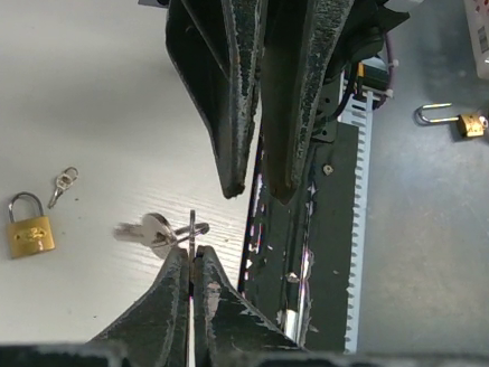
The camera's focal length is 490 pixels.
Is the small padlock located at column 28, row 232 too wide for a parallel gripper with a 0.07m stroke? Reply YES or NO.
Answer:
NO.
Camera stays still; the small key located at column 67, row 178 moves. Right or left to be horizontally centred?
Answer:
Right.
